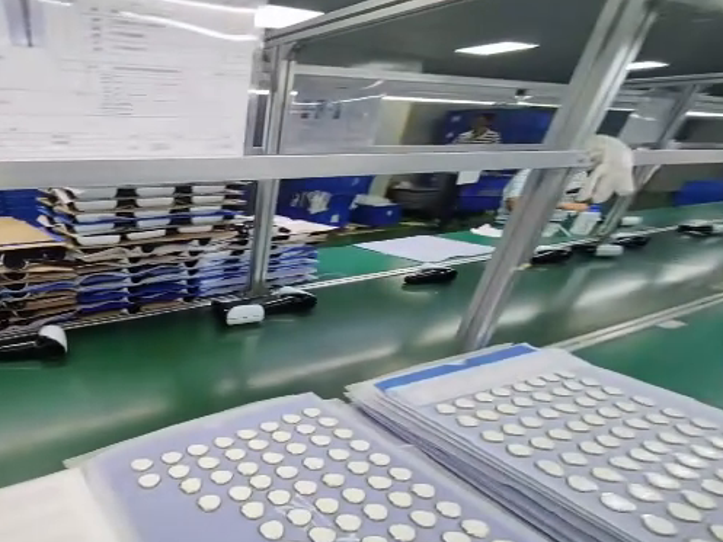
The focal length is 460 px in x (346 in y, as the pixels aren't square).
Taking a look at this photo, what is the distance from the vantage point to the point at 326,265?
6.693 ft

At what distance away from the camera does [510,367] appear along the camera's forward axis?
0.950 meters

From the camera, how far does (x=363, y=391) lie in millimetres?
778

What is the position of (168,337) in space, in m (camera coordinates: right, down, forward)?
(-0.542, 0.249, 1.261)

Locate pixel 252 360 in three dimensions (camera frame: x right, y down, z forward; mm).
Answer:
(-352, 409, 1580)

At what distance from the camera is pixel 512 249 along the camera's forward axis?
35.93 inches

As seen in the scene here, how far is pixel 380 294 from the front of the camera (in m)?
1.982

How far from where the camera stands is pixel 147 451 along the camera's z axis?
524 millimetres

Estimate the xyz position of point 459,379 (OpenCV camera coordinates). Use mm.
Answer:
(150, 237, 843)

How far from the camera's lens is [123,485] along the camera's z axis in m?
0.445

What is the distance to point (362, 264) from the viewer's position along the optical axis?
2.154 metres

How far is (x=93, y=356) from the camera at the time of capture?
108.2cm
